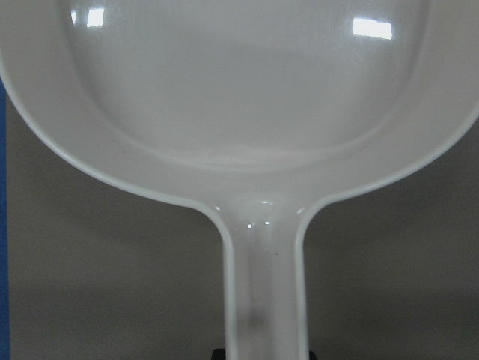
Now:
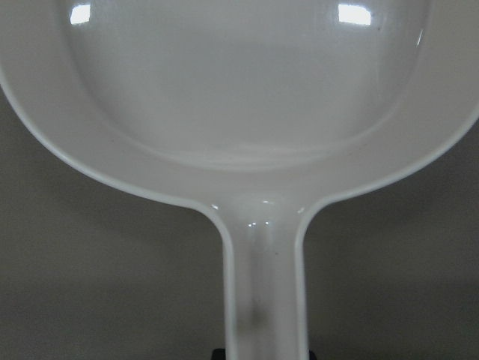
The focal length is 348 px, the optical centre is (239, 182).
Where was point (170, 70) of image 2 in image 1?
[226, 49]
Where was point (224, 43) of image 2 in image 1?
[278, 26]
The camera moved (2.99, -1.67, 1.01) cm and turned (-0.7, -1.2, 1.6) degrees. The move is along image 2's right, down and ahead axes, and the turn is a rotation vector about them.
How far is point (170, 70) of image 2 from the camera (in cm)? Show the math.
In image 1: (226, 49)
Lens distortion: small
Without the rotation = (226, 49) rotated by (0.7, 1.2, -1.6) degrees = (229, 45)
Disparity in x = 229 - 170 = 59 px
Pixels from centre = 229 - 239 = -10 px
Depth = (focal length · move right - pixels from centre · move ahead) / disparity = (348 · 2.99 - (-10) · 1.01) / 59 = (1040.52 - (-10.1)) / 59 = 1050.62 / 59 = 17.8 cm
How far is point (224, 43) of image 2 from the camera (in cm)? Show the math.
In image 1: (278, 26)
Lens distortion: small
Without the rotation = (278, 26) rotated by (0.7, 1.2, -1.6) degrees = (281, 19)
Disparity in x = 281 - 224 = 57 px
Pixels from centre = 281 - 239 = 42 px
Depth = (focal length · move right - pixels from centre · move ahead) / disparity = (348 · 2.99 - 42 · 1.01) / 57 = (1040.52 - 42.42) / 57 = 998.1 / 57 = 17.5 cm
